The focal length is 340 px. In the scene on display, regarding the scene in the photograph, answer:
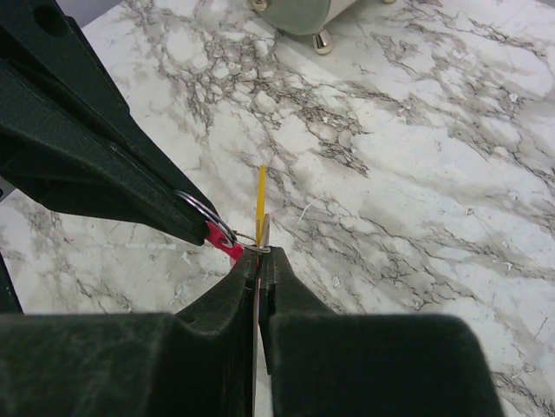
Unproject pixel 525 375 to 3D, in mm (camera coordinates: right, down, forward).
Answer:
(192, 129, 263)

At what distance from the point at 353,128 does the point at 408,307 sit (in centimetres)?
20.4

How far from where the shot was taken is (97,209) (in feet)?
0.453

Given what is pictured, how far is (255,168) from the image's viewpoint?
0.392 metres

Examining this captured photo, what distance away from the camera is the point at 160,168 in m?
0.115

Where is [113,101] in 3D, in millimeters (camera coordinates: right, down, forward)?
(-54, -35, 110)

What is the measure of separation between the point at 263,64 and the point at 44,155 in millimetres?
386

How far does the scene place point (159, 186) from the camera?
0.375 feet

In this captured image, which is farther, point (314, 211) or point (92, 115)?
point (314, 211)

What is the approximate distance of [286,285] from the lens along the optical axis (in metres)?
0.097

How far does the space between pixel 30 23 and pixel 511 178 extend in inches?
14.98

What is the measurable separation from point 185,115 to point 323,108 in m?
0.180

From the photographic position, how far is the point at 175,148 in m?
0.426

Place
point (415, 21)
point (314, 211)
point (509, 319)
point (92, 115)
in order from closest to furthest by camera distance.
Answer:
point (92, 115)
point (509, 319)
point (314, 211)
point (415, 21)

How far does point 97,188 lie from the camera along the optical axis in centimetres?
13.7

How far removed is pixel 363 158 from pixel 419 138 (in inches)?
2.52

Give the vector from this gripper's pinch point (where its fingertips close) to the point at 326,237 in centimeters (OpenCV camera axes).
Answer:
(5.4, 0.9, 19.1)

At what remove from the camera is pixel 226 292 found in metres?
0.092

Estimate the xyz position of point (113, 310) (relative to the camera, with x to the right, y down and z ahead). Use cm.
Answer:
(-17.1, 10.3, 34.9)

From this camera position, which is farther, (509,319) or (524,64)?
(524,64)

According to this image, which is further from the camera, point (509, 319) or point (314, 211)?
point (314, 211)

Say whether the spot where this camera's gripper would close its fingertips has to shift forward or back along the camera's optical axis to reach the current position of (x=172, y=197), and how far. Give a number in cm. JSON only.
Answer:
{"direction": "back", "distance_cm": 3.3}

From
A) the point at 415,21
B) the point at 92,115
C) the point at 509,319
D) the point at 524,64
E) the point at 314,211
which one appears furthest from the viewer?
the point at 415,21

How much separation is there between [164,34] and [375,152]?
0.389 m

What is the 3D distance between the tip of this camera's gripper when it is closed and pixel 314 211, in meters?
0.211

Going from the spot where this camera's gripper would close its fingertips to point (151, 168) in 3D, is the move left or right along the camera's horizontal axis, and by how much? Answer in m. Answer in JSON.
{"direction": "left", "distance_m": 0.036}

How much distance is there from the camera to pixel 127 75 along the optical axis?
1.657ft
